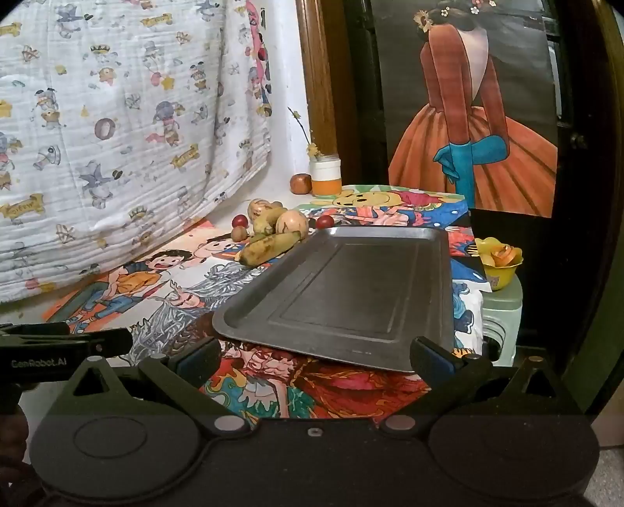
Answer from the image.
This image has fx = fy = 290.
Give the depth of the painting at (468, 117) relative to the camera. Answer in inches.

About 29.2 in.

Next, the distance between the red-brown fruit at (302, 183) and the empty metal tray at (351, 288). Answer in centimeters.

About 54.7 cm.

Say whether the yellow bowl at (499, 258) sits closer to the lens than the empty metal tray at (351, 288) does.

No.

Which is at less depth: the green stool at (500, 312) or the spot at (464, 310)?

The spot at (464, 310).

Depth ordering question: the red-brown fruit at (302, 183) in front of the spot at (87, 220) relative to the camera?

No.

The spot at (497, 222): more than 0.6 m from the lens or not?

Yes.

